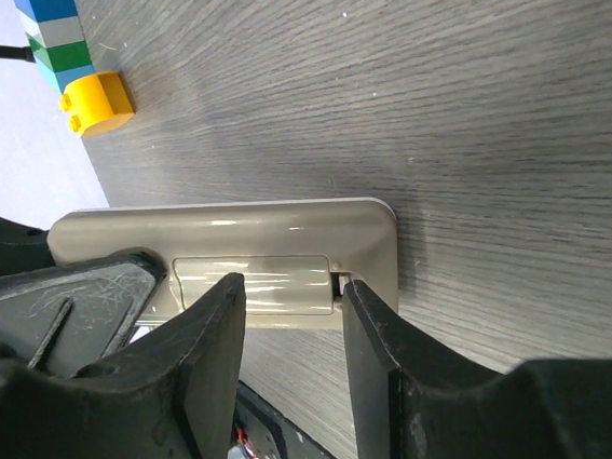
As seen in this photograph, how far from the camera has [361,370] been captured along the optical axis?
10.1 centimetres

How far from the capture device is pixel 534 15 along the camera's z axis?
0.101 meters

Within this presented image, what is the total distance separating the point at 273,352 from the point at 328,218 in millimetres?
193

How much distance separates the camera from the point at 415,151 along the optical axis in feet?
0.474

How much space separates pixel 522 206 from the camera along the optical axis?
0.400ft

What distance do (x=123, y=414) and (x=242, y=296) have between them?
0.089 metres

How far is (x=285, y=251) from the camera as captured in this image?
0.157 metres

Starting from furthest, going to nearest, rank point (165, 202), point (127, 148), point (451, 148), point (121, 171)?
point (121, 171), point (127, 148), point (165, 202), point (451, 148)

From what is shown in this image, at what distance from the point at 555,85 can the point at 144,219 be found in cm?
13.2

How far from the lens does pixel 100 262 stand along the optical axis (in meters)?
0.163

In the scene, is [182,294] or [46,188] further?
[46,188]

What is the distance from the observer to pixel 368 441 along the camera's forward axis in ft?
0.306

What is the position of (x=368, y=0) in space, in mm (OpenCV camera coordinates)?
(18, -66, 136)

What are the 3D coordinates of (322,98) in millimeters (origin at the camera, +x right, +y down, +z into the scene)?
(6, -47, 170)

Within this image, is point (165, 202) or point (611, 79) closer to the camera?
point (611, 79)

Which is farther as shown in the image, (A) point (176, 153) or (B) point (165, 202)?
(B) point (165, 202)

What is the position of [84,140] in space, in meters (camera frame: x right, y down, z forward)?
(-0.264, -0.105, 0.553)

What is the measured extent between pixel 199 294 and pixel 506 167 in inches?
4.30

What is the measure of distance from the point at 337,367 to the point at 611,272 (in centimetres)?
16.4

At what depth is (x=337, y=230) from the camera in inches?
5.98

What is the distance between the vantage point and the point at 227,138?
24.5cm

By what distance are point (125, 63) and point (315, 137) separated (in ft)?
0.684

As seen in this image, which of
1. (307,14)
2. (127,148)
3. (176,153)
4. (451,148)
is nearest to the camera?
(451,148)
